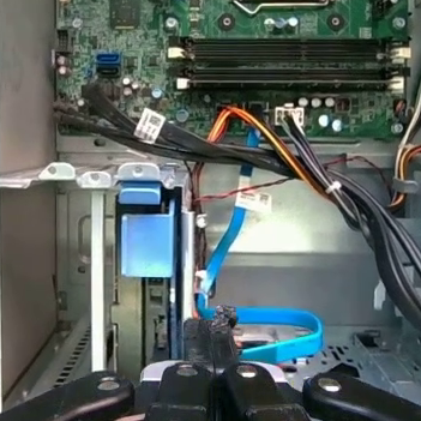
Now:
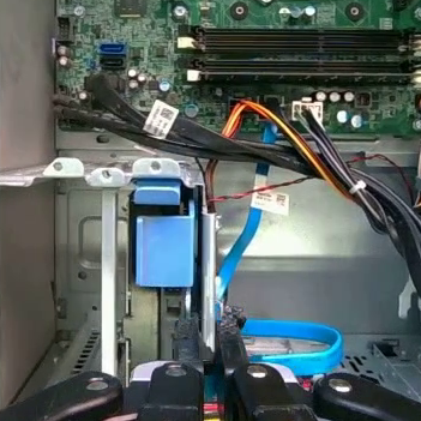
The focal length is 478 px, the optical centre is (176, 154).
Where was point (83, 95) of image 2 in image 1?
[81, 102]
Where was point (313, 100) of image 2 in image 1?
[295, 105]
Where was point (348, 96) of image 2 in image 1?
[329, 102]
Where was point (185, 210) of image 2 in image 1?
[166, 209]
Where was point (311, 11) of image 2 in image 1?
[294, 21]
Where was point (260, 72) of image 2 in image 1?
[245, 80]
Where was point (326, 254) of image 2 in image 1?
[311, 250]
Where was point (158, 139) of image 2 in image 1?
[149, 144]
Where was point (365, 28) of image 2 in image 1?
[345, 37]
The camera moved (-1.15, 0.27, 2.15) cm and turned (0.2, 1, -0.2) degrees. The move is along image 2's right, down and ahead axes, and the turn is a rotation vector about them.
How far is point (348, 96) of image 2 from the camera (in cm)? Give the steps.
Same point in image 1: (329, 102)
Lens distortion: small
Corrected for the turn = (329, 102) rotated by (-0.2, -1, 0.2) degrees = (320, 104)
Disparity in x = 320 − 348 = -28 px
Pixels from centre = 320 − 176 = 144 px
Depth = (focal length × move right − pixels from centre × move ahead) / disparity = (478 × (-1.15) − 144 × 2.15) / (-28) = (-549.7 − 309.6) / (-28) = -859.3 / (-28) = 30.7 cm
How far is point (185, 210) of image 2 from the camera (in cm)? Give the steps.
Same point in image 1: (166, 209)
Lens distortion: small
Corrected for the turn = (166, 209) rotated by (-0.2, -1, 0.2) degrees = (157, 211)
Disparity in x = 157 − 185 = -28 px
Pixels from centre = 157 − 176 = -19 px
Depth = (focal length × move right − pixels from centre × move ahead) / disparity = (478 × (-1.15) − (-19) × 2.15) / (-28) = (-549.7 − (-40.85)) / (-28) = -508.85 / (-28) = 18.2 cm
